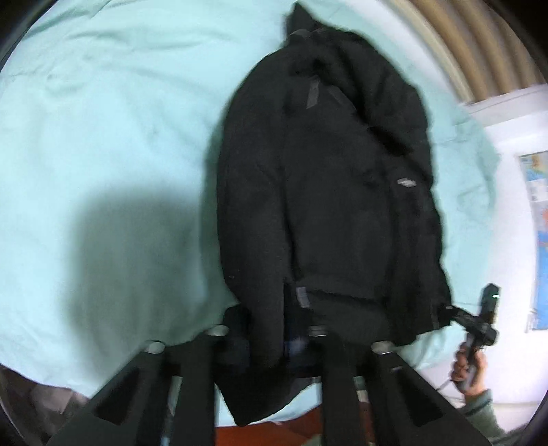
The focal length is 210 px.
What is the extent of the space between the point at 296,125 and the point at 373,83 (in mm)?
208

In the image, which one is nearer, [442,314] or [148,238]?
[148,238]

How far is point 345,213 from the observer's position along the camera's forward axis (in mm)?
202

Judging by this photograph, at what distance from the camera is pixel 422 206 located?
388mm

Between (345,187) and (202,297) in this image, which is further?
(345,187)

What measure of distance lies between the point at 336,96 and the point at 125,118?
291mm

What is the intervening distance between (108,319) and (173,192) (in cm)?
11.4

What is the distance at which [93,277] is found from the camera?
0.112m

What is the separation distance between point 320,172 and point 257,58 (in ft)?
0.624

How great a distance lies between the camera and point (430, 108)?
1.865 feet

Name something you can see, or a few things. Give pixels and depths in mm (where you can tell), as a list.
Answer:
- black jacket (325, 188): 196 mm
- coloured map (537, 205)
- mint-green bedspread (102, 136): 123 mm
- slatted wooden headboard (480, 52)

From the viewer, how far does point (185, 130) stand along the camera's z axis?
16.2 centimetres

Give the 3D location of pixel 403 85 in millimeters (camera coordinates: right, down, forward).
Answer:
(262, -293, 279)

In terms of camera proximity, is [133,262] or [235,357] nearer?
[235,357]

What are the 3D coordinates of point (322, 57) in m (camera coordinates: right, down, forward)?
(0.076, -0.266, 0.230)

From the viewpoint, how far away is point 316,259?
173 millimetres

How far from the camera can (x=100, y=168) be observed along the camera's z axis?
0.402 feet

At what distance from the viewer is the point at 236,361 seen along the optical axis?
70 millimetres
